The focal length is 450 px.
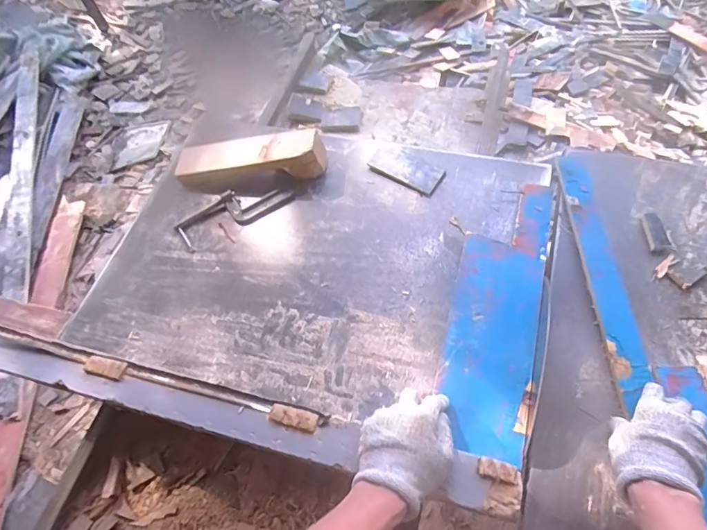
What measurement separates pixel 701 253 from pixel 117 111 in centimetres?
232.9

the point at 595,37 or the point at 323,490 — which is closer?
the point at 323,490

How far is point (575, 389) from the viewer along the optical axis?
58.5cm

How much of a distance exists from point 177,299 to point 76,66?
6.679ft

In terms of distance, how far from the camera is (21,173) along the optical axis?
1829 mm

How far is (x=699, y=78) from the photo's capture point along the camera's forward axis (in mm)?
1744

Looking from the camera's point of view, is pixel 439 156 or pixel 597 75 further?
pixel 597 75

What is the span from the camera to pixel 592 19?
2.02 meters

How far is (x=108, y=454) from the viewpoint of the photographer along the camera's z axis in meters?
0.71

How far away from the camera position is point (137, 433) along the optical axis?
71.2 cm

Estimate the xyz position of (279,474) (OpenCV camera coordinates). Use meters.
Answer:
(-0.103, 0.302, 0.658)

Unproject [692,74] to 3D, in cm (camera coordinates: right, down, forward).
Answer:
(140.6, -78.8, 174.4)

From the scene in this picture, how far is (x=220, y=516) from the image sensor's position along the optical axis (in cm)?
65.2

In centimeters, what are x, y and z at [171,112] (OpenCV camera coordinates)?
(-86.8, -73.6, 224.9)

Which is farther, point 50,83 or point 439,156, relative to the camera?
point 50,83

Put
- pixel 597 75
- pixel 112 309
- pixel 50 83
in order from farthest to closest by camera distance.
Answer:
pixel 50 83
pixel 597 75
pixel 112 309

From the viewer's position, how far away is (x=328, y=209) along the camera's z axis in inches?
31.27

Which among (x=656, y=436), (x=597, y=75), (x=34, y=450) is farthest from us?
(x=597, y=75)

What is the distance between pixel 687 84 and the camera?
169.2 centimetres

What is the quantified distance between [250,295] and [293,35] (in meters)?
2.03

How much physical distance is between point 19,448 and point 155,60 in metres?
1.92

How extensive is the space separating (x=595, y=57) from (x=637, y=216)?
1.40 m

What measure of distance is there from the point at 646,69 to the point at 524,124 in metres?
0.66
